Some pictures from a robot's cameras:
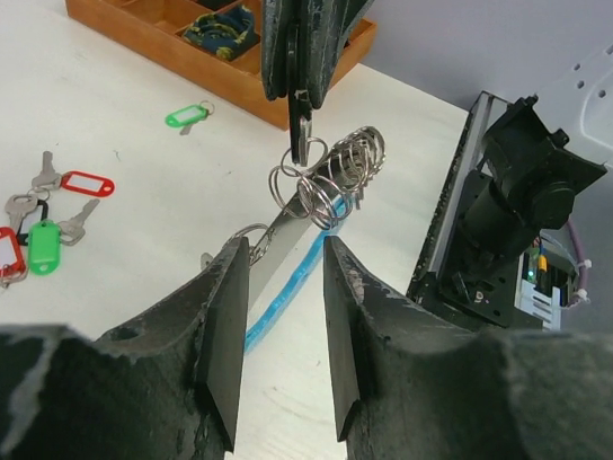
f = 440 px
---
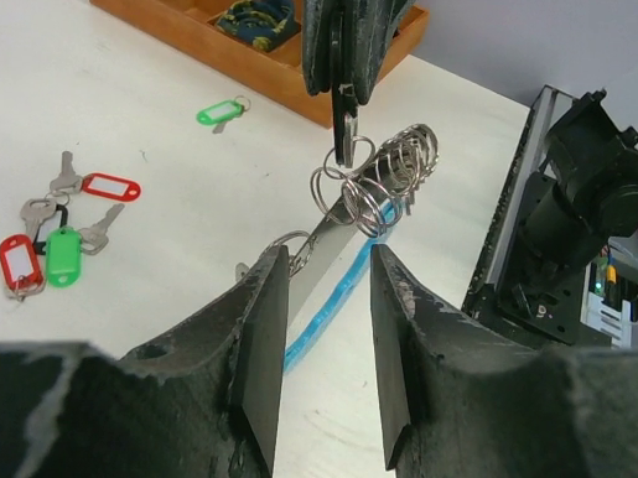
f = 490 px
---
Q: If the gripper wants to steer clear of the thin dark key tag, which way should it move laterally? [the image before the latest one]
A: right
